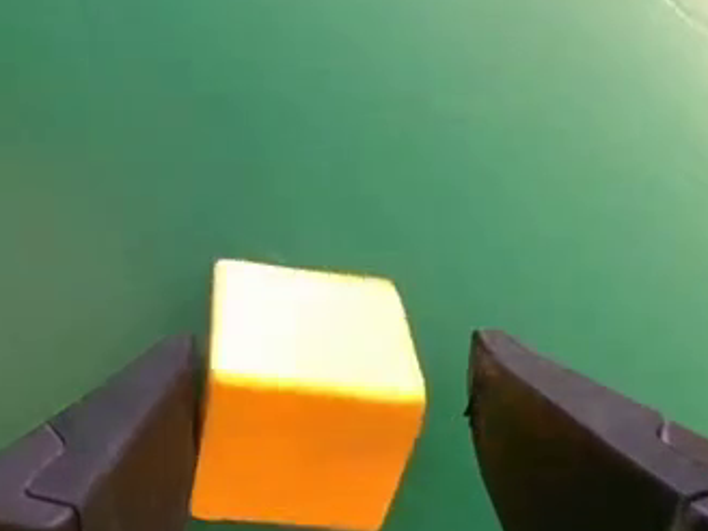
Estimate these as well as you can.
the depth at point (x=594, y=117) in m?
0.136
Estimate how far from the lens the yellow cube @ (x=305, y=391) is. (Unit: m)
0.090
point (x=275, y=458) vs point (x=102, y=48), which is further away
point (x=102, y=48)
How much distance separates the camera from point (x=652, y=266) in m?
0.133
